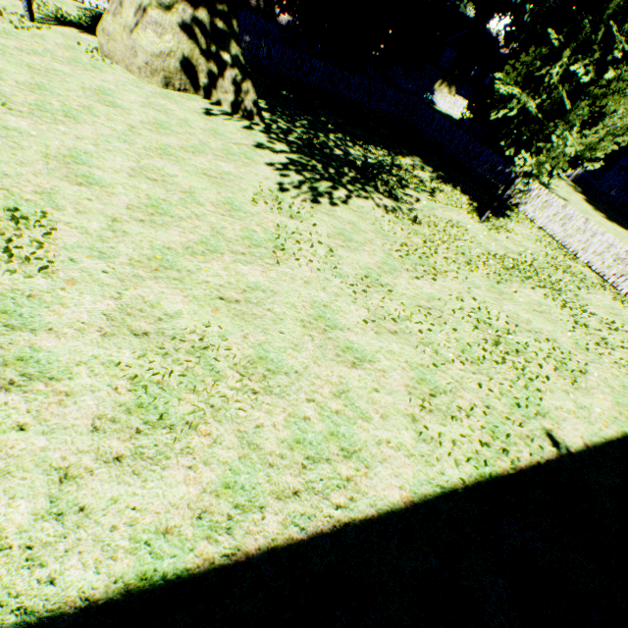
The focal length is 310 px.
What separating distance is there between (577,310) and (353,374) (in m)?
8.55

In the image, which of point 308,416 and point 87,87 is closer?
point 308,416

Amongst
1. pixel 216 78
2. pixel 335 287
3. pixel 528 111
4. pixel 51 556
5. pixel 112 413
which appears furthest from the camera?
pixel 216 78

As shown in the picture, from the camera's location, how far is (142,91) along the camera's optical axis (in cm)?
938

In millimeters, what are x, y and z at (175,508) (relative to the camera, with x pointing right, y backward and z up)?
(-1270, -2871, -1781)

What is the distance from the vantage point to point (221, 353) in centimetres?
415

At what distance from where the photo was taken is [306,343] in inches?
188

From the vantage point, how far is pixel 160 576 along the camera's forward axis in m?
2.54

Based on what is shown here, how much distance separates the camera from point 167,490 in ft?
9.67

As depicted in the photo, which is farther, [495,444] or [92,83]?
[92,83]

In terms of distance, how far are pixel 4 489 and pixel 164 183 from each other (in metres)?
5.64

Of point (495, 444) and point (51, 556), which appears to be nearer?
point (51, 556)

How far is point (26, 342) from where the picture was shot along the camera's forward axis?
3420 mm

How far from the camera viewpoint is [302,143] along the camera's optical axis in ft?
37.2

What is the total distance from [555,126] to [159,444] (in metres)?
12.6

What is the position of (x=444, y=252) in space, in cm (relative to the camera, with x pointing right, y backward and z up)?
(370, -886, 173)

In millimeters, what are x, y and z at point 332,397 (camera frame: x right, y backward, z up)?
(246, -4262, -1139)

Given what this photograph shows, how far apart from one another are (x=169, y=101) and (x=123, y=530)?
36.6 ft

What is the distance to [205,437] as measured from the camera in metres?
3.38

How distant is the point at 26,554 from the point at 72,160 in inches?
250

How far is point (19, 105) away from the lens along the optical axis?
659 cm

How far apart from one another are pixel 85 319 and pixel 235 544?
3064 millimetres

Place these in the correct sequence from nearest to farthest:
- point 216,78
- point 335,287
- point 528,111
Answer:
point 335,287
point 528,111
point 216,78
